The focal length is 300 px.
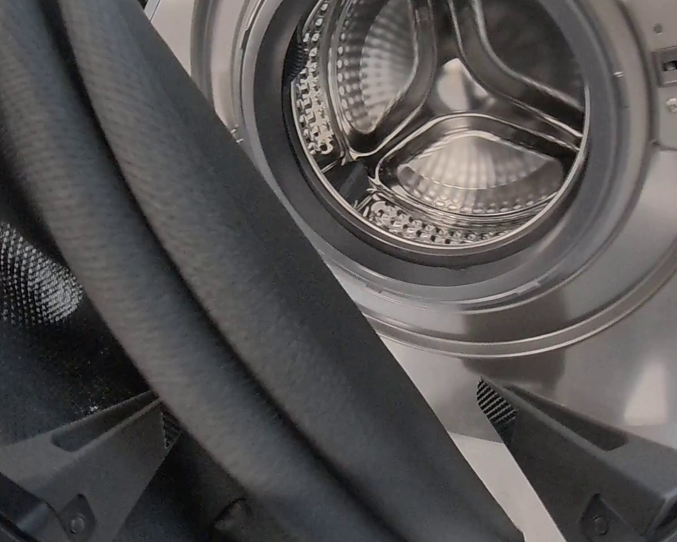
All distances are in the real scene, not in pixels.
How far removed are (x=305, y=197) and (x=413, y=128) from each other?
26.3cm

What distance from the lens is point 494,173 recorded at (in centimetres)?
44.7

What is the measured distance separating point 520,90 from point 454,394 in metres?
0.439

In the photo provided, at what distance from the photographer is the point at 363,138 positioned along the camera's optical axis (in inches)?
21.53

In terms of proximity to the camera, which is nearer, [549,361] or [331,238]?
[549,361]

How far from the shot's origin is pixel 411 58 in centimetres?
39.2

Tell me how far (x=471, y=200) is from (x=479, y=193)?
1.9cm

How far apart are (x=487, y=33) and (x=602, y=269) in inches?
14.27

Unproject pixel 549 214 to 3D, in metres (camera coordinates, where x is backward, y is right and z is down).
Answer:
(-0.231, 0.192, -0.046)

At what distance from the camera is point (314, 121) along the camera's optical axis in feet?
1.658

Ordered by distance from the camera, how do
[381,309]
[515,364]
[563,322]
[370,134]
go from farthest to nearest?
1. [370,134]
2. [381,309]
3. [515,364]
4. [563,322]

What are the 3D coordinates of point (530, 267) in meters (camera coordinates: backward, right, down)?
(-0.210, 0.151, 0.001)

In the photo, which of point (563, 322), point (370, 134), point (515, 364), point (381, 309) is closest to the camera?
point (563, 322)

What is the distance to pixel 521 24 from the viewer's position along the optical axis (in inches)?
11.19

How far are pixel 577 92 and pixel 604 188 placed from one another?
309mm

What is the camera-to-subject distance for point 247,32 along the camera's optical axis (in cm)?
19.7

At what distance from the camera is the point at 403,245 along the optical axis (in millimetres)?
357

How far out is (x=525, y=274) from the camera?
21.5 centimetres

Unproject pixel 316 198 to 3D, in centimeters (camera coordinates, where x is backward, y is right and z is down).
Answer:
(-36.5, -2.8, -9.1)

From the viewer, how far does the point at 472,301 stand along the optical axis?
0.257 meters

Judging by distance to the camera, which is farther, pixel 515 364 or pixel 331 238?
pixel 331 238

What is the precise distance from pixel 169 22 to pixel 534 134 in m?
0.515

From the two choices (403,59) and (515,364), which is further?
(403,59)
